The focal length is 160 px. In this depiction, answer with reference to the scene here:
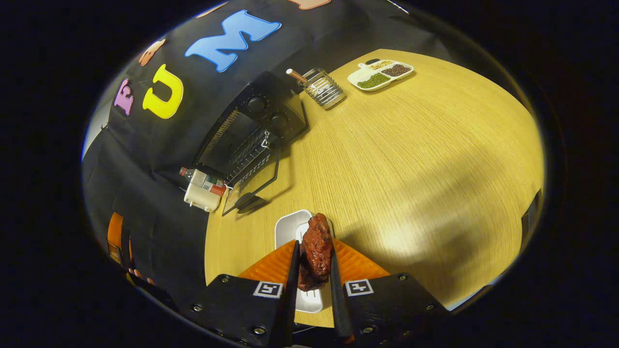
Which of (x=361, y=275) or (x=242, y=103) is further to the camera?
(x=242, y=103)

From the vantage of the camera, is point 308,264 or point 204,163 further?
point 204,163

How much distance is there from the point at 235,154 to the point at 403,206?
20.19 inches

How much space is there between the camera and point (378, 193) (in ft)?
0.56

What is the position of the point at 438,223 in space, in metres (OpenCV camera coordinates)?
(0.124, 0.050, 0.107)

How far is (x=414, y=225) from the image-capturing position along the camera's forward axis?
12.5cm

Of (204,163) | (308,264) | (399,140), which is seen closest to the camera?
(308,264)

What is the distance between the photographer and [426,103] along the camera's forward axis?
0.16 metres

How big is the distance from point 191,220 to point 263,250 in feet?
3.33

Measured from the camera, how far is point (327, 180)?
0.790 feet

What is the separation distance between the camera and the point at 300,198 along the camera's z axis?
0.26m

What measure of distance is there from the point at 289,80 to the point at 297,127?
1.173ft

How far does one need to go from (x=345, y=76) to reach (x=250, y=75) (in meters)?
0.38

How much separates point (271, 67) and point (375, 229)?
66.1 centimetres

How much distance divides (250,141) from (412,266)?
20.13 inches

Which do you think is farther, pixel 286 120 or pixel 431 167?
pixel 286 120

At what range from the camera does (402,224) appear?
0.441 feet

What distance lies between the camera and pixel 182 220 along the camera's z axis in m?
0.81

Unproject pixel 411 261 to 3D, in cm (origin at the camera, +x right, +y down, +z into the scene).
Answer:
(9.8, 9.2, 10.7)

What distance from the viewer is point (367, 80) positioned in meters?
0.27

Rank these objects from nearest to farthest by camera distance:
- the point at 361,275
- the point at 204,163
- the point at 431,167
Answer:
the point at 361,275 < the point at 431,167 < the point at 204,163

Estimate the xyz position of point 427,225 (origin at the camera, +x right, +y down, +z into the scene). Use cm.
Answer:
(11.4, 5.3, 11.5)

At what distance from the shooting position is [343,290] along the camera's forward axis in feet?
0.21
